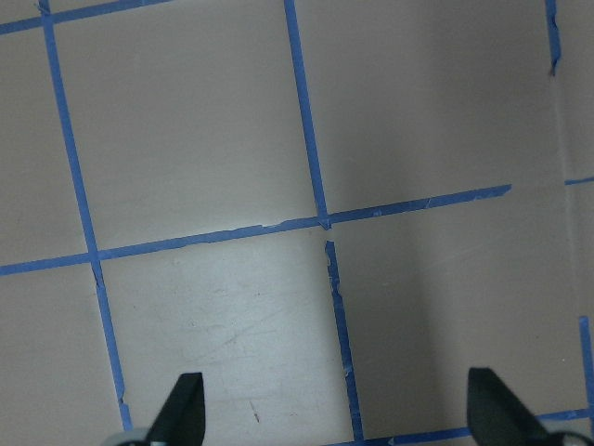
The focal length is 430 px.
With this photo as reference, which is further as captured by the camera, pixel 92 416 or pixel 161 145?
pixel 92 416

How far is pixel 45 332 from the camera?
454 millimetres

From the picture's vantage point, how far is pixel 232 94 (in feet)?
1.40

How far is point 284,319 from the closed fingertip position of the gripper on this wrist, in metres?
0.29

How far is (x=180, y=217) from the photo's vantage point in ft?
1.44

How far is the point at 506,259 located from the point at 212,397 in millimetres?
333

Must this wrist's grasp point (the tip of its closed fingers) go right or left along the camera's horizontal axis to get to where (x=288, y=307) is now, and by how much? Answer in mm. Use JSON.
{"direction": "left", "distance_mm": 24}

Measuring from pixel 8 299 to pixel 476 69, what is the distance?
0.53m

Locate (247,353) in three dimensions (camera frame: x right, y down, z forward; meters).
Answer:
(-0.054, 0.134, 0.448)

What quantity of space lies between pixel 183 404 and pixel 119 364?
37.8cm

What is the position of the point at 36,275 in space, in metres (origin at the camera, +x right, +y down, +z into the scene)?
(-0.274, 0.053, 0.449)

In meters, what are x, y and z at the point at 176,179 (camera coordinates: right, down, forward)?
(-0.124, -0.045, 0.435)

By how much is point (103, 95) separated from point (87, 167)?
0.07 meters

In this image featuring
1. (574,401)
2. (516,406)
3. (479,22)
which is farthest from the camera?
(574,401)

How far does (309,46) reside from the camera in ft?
1.37

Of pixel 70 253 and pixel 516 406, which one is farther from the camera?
pixel 70 253

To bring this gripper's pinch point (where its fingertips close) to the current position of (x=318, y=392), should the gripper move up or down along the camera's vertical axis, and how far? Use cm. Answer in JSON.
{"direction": "down", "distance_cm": 11.7}

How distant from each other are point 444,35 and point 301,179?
0.19m

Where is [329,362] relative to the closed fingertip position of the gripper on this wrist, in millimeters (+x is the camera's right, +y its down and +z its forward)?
(18, 85, 285)

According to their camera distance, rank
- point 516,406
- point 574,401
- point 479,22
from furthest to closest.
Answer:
point 574,401, point 479,22, point 516,406

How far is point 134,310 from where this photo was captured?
448mm

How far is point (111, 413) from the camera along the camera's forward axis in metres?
0.46

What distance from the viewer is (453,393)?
44.3 cm

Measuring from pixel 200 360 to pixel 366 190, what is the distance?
0.24m

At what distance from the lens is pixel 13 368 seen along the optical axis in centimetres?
45.8

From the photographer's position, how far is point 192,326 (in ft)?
1.47
